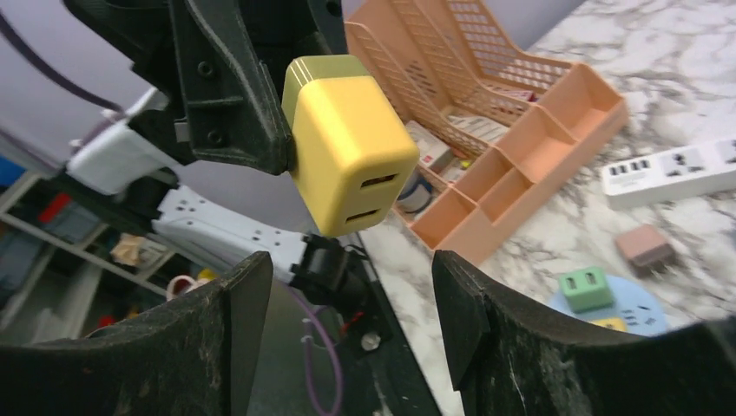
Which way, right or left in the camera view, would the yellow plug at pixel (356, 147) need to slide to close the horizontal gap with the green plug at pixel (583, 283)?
right

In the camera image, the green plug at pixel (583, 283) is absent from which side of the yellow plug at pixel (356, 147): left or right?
left

